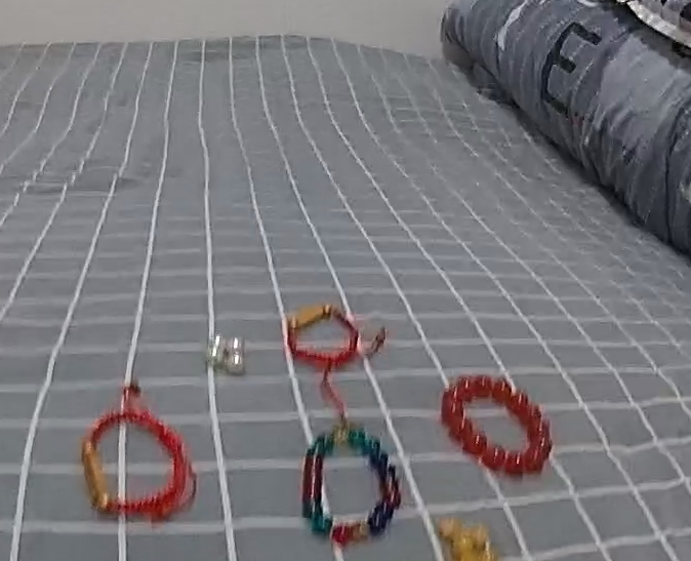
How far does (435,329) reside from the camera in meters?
0.461

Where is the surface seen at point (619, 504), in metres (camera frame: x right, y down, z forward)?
(0.168, 0.119, 0.333)

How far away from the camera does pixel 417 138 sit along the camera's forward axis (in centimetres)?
93.8

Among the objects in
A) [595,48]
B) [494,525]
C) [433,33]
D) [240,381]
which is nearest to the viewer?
[494,525]

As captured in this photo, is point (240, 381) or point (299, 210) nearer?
point (240, 381)

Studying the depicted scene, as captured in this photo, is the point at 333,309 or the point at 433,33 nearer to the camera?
the point at 333,309

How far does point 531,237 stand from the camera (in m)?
0.690

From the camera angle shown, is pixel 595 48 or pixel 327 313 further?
pixel 595 48

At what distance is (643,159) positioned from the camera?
77.3 centimetres

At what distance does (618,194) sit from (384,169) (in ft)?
1.191

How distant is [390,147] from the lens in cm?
88.6

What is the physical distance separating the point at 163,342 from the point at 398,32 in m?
1.055

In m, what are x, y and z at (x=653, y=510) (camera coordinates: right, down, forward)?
(0.194, 0.123, 0.333)

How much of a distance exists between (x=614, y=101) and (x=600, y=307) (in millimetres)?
415

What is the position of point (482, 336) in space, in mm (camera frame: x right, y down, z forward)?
(103, 38, 463)

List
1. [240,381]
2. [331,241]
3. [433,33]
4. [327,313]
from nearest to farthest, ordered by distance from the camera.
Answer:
[240,381]
[327,313]
[331,241]
[433,33]

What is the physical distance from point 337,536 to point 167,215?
1.301 feet

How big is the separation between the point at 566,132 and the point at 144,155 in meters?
0.640

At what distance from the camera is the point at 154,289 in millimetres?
457

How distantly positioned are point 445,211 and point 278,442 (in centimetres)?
44.1

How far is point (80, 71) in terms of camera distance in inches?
38.80

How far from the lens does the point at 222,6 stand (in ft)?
3.763

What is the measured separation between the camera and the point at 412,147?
90.2 cm
